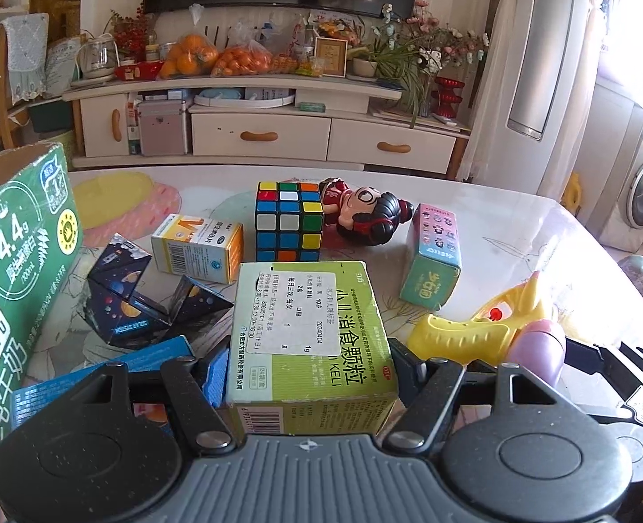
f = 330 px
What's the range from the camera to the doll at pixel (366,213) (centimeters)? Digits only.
26
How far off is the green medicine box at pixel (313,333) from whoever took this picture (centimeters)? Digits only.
13
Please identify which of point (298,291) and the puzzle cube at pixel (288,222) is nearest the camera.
point (298,291)
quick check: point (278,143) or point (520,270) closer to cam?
point (520,270)
